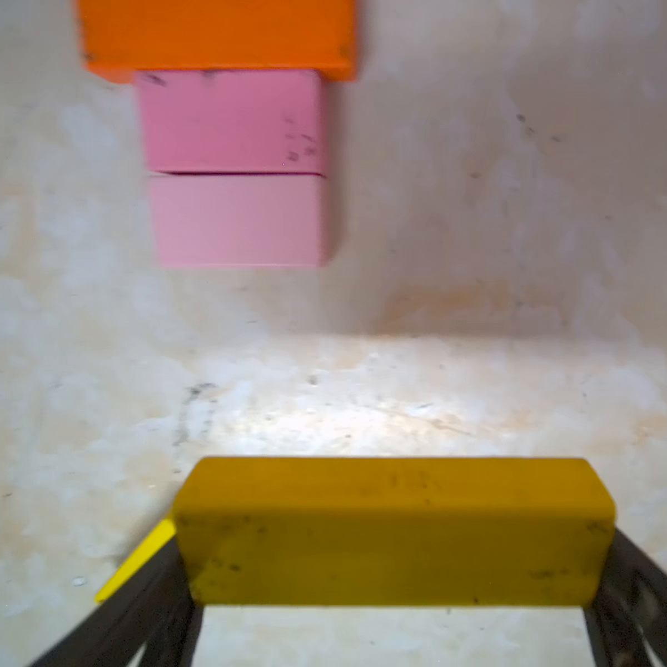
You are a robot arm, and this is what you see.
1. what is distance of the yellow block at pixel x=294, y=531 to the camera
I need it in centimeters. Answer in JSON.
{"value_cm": 8}
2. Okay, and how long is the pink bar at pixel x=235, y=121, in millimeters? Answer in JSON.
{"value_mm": 61}
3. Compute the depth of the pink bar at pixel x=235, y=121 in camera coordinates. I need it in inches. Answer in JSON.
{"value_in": 5}
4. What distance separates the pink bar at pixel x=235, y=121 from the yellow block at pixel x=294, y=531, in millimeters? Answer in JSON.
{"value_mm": 117}
